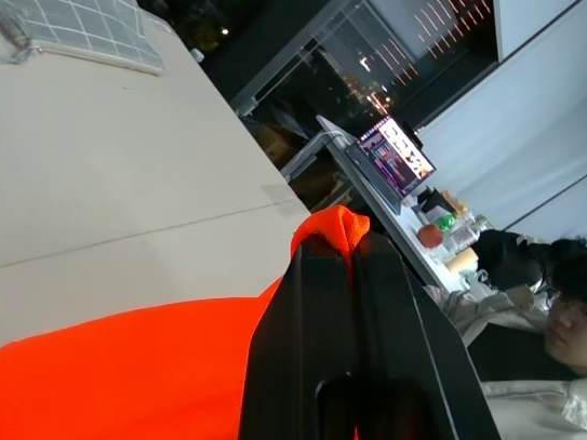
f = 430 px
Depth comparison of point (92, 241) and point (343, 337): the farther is point (92, 241).
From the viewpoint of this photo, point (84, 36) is 17.2 inches away.
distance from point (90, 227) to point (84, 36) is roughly 9.9 inches
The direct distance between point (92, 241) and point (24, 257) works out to 2.0 inches.
